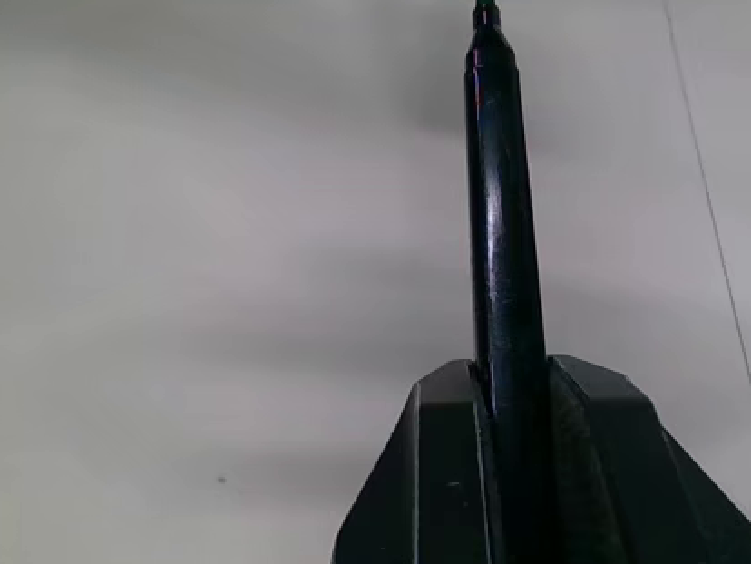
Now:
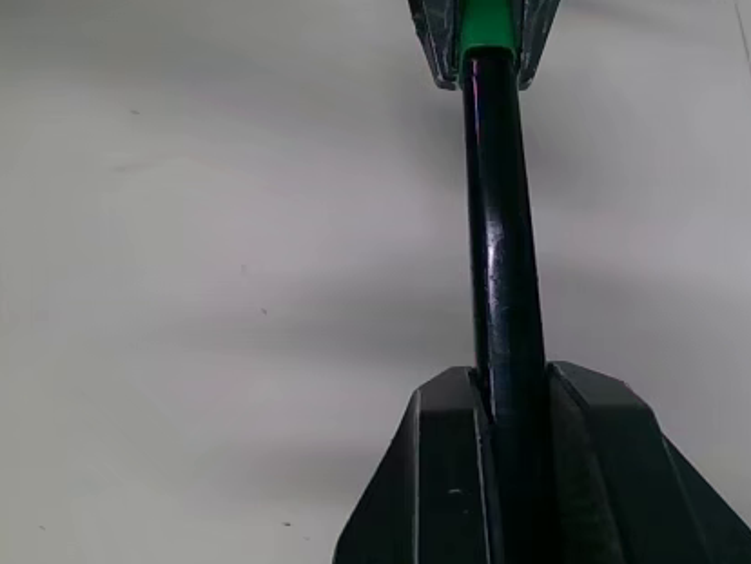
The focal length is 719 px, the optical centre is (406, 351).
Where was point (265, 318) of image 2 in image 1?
[217, 275]
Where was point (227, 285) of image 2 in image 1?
[178, 244]
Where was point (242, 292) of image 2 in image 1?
[193, 251]
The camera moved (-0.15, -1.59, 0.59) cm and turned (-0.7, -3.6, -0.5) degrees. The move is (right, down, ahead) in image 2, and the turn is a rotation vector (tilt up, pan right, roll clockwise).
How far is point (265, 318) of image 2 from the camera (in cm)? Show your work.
Match in image 1: (217, 275)
Lens distortion: small
Corrected for the turn = (217, 275) rotated by (0.7, 3.6, 0.5) degrees = (265, 266)
Disparity in y = 266 − 318 = -52 px
Pixels from centre = 266 − 351 = -85 px
Depth = (focal length × move down − pixels from centre × move ahead) ÷ disparity = (719 × (-1.59) − (-85) × 0.59) ÷ (-52) = (-1143.21 − (-50.15)) ÷ (-52) = -1093.06 ÷ (-52) = 21.0 cm
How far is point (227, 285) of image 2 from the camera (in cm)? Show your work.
Match in image 1: (178, 244)
Lens distortion: small
Corrected for the turn = (178, 244) rotated by (0.7, 3.6, 0.5) degrees = (227, 235)
Disparity in y = 235 − 285 = -50 px
Pixels from centre = 235 − 351 = -116 px
Depth = (focal length × move down − pixels from centre × move ahead) ÷ disparity = (719 × (-1.59) − (-116) × 0.59) ÷ (-50) = (-1143.21 − (-68.44)) ÷ (-50) = -1074.77 ÷ (-50) = 21.5 cm
